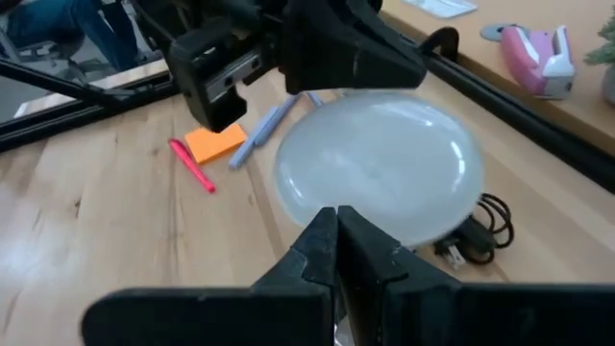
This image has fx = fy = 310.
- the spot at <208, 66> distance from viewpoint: 15.7 cm
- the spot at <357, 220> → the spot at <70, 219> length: 42.3 cm
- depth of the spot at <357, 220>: 9.1 cm
